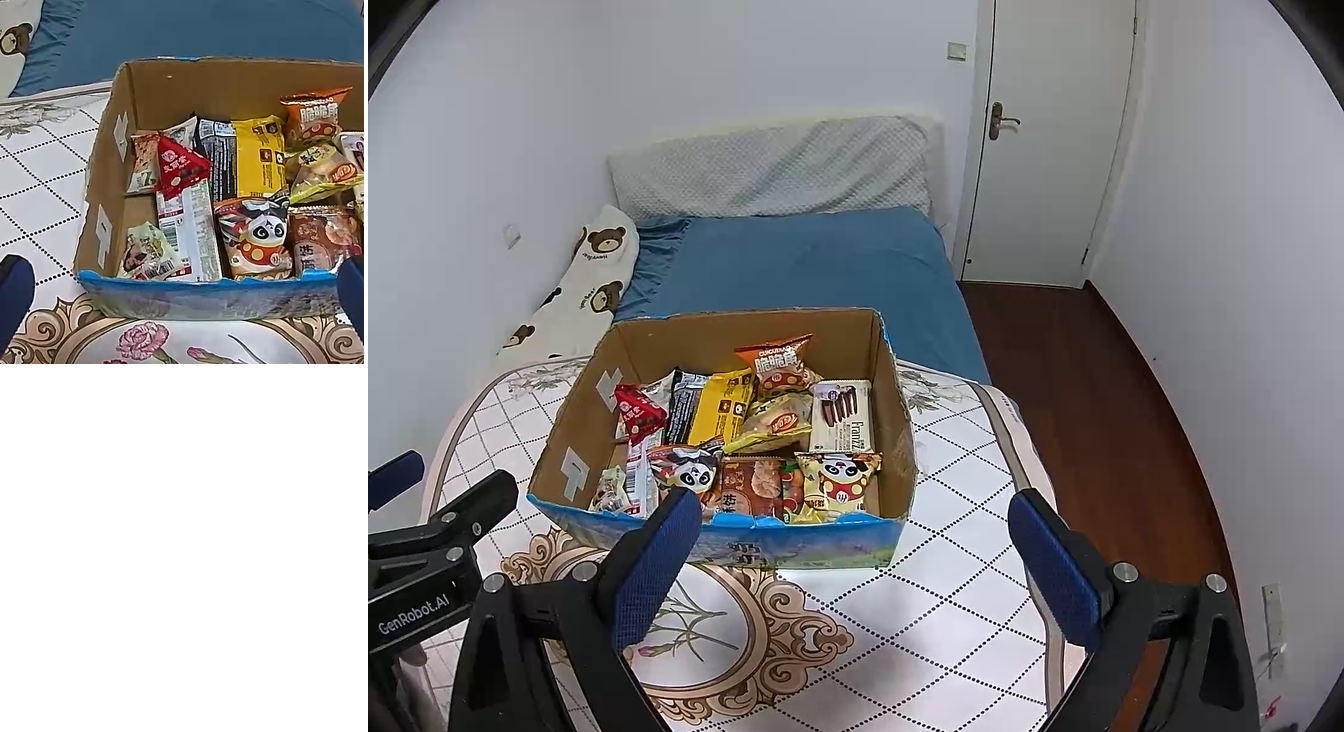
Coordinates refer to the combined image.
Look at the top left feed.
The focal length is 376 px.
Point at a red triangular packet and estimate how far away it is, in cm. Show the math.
Location: (179, 165)
Edges: (158, 167), (210, 168)
Span in the image = sqrt((210 - 158)^2 + (168 - 167)^2) = 52 px
True span ≈ 5.1 cm
Distance from the camera = focal length * true span / span in the image = 376 * 5.1 / 52 = 36.9 cm
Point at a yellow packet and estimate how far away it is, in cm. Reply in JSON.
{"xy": [258, 165], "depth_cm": 38.5}
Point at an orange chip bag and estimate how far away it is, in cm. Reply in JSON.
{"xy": [314, 113], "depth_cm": 38.4}
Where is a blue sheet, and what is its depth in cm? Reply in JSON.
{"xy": [211, 11], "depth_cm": 123.0}
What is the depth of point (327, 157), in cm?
36.4
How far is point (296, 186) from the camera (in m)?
0.351
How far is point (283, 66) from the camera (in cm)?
39.8
